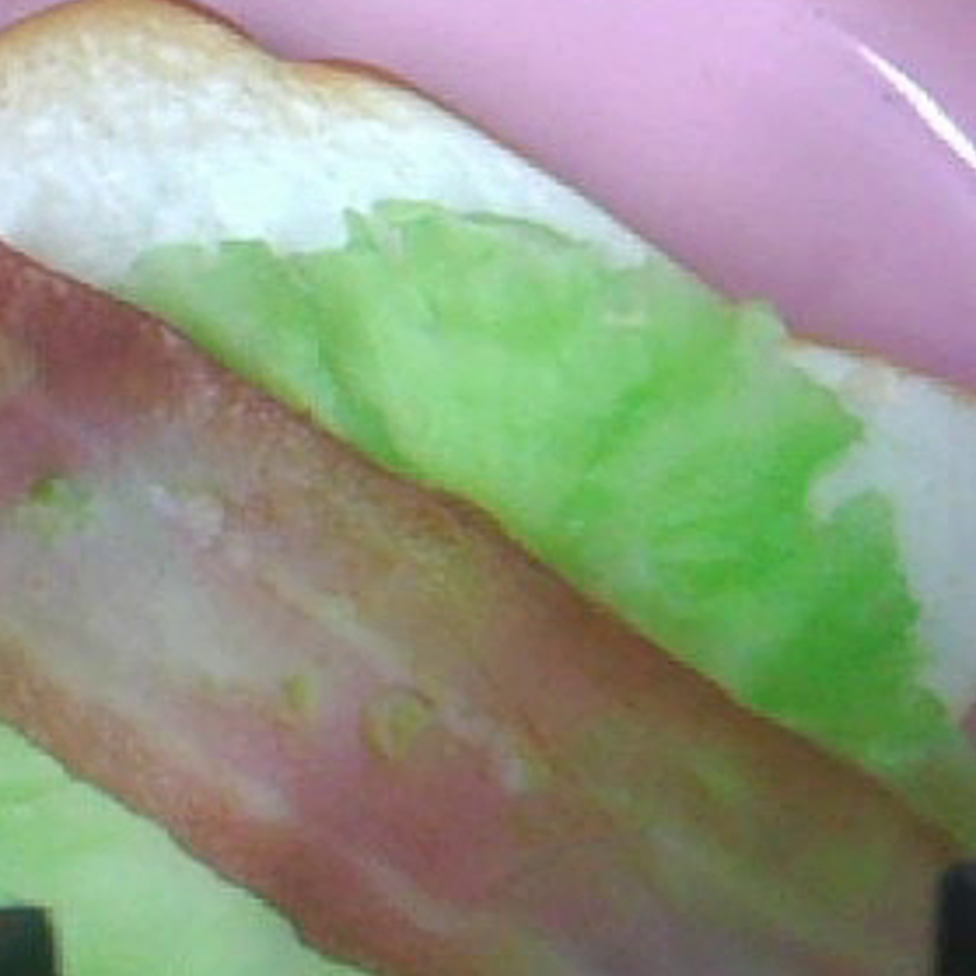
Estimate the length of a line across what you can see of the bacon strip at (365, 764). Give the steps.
Real span ≈ 4.3 cm
Edge pixels: (273, 902), (514, 546)
Span in pixels = √((514 − 273)² + (902 − 546)²) = 430 px
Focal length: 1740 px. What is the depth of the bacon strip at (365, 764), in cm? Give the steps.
Depth = focal length × real span ÷ span in pixels = 1740 × 4.3 ÷ 430 = 17.4 cm
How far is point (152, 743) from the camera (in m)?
0.17
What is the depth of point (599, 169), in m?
0.20
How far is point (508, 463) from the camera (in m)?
0.18
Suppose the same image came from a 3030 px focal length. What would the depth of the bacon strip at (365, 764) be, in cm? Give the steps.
Depth = focal length × real span ÷ span in pixels = 3030 × 4.3 ÷ 430 = 30.3 cm
